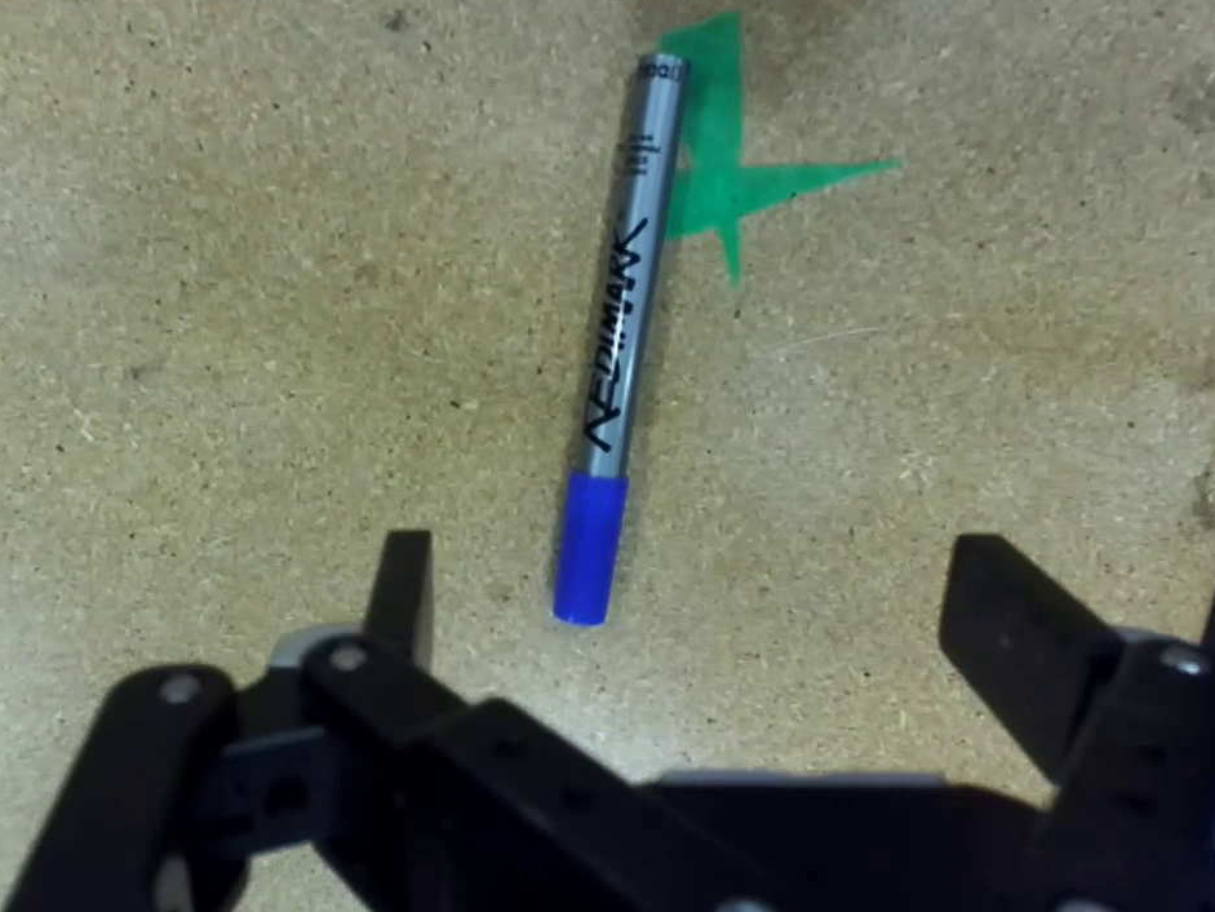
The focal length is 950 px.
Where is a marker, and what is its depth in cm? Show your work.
Pixel: (647, 154)
Edges: (577, 623), (661, 54)
Size in pixels = √((661 − 577)² + (623 − 54)²) = 575 px
Physical size ≈ 16.8 cm
Depth = focal length × physical size / size in pixels = 950 × 16.8 / 575 = 27.8 cm
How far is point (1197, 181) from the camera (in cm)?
28.8
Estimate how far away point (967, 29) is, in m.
0.279
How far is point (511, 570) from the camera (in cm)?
30.6
